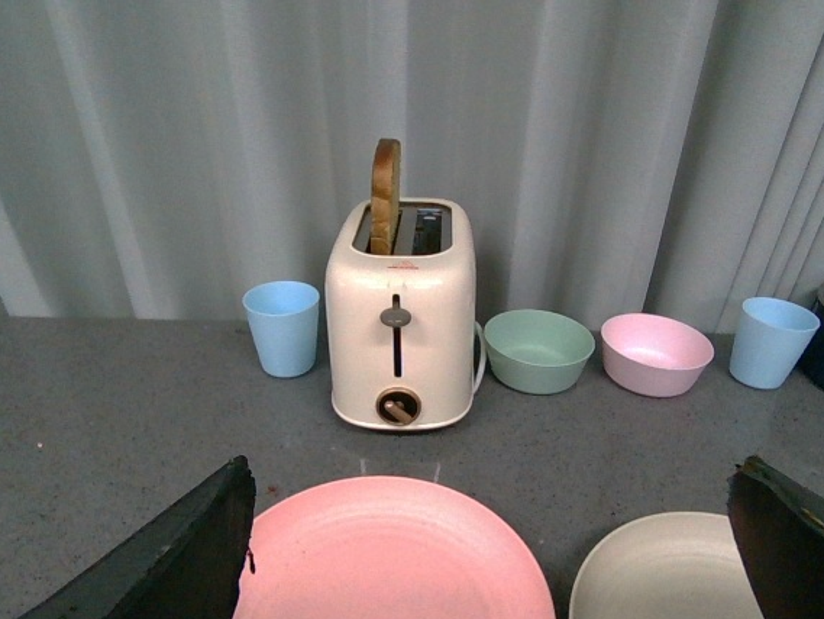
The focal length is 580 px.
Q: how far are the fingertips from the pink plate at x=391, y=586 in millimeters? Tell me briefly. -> Measured from the fingertips, the pink plate at x=391, y=586 is 338mm away.
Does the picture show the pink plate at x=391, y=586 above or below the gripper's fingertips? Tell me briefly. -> The pink plate at x=391, y=586 appears below the gripper's fingertips in the picture.
